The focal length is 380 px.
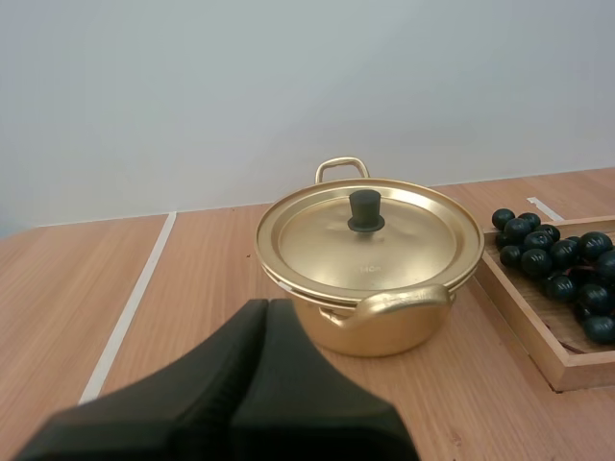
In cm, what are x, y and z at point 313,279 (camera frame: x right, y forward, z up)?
(0.0, 24.7, -3.3)

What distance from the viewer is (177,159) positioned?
45.8cm

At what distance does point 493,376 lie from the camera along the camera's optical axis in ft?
0.830

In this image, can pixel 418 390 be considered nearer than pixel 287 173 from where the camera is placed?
Yes

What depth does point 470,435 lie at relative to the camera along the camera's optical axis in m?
0.220

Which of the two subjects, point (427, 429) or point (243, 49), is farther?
point (243, 49)

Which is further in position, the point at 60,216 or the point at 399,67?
the point at 60,216

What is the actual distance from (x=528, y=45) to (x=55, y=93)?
0.530m

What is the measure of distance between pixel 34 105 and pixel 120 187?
124 millimetres

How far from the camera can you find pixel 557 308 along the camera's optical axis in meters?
0.287

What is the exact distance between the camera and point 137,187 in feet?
1.554

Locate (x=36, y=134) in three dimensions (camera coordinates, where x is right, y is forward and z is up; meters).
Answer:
(-0.322, 0.429, 0.110)

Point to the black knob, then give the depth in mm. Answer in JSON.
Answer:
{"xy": [365, 210], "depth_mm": 271}

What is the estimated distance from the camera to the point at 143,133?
0.437 m

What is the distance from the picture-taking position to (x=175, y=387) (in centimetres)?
6.6

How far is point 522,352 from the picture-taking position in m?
0.266

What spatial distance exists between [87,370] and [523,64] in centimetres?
53.2

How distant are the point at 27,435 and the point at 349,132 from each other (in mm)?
403
